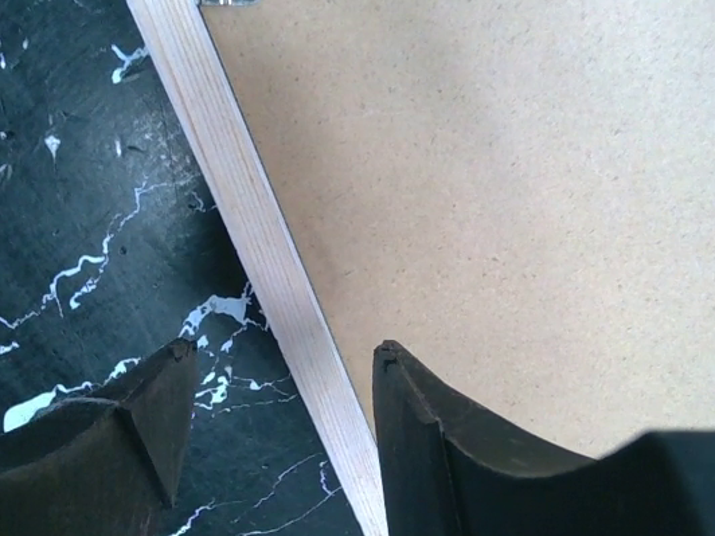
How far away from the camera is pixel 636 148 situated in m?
0.178

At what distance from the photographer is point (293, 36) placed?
15.6cm

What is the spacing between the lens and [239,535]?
22.6cm

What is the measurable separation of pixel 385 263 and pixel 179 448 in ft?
0.280

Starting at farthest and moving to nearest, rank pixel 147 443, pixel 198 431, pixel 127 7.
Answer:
1. pixel 198 431
2. pixel 127 7
3. pixel 147 443

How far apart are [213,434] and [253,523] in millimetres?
45

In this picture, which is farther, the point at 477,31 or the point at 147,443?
the point at 477,31

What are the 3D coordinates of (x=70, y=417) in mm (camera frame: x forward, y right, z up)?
(87, -45, -23)

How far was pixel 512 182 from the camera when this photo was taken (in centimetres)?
17.7

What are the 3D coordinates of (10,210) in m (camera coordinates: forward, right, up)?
(0.173, -0.108, 0.018)

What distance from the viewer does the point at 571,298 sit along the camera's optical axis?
193 mm

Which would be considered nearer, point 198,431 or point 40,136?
point 40,136

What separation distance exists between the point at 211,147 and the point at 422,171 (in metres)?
0.061

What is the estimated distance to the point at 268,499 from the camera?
0.726ft

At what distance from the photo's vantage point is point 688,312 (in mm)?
199

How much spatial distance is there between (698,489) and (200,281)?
6.69 inches

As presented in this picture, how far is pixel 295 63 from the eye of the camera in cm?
15.9

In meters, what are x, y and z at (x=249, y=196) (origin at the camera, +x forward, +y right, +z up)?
(0.164, -0.031, 0.020)

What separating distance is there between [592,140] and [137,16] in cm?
13.1

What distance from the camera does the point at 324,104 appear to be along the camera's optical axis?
16.3 cm

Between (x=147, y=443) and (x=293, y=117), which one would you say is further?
(x=293, y=117)

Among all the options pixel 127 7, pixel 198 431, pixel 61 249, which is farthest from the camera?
pixel 198 431

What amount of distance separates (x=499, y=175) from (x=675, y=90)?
54 mm
